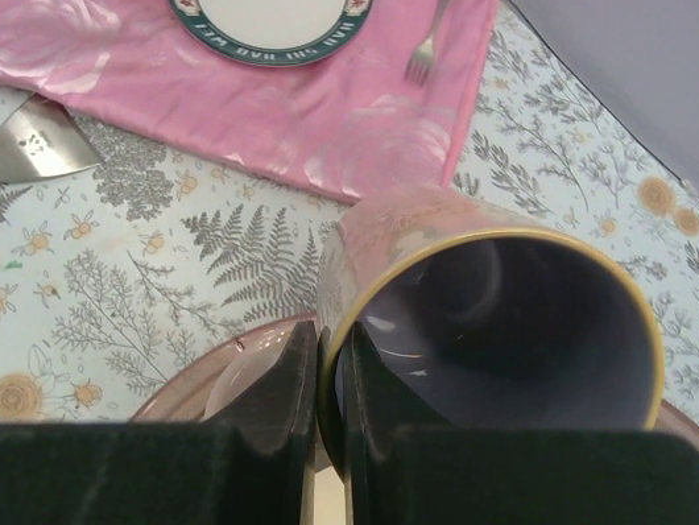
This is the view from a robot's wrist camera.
Prompt: At what distance from the camera does the spot at x=139, y=176 appear? No need to be exact.
Response: ~0.45 m

Prompt: closest to cam between the spot at x=662, y=305 and the spot at x=111, y=347?
Response: the spot at x=111, y=347

Prompt: How much farther from the viewer is the spot at x=243, y=0 than the spot at x=459, y=343? No need to be exact.
Response: ~0.26 m

Prompt: dist the spot at x=662, y=305 to the spot at x=459, y=343? No need to be exact.
Response: ~0.37 m

Prompt: Find the distance between the spot at x=243, y=7 and the camera. No need to be exact.
Response: ~0.49 m

